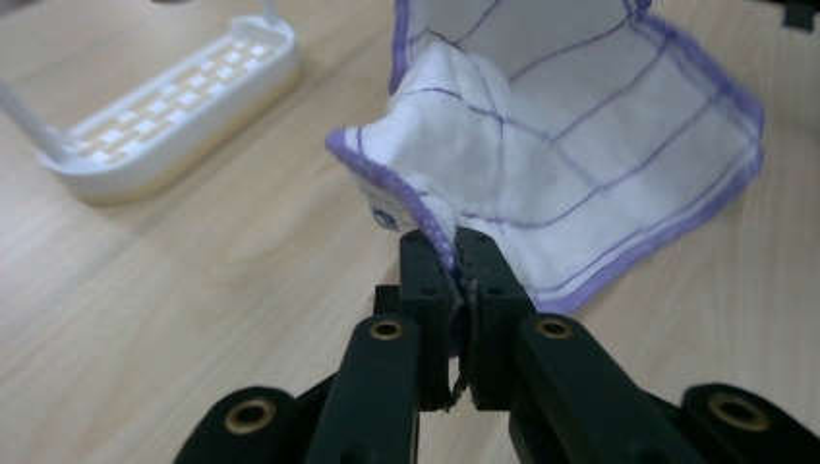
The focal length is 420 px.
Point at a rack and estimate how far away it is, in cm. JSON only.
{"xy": [165, 116], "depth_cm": 24.9}
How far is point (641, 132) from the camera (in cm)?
23.0
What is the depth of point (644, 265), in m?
0.202
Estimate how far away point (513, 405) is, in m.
0.074
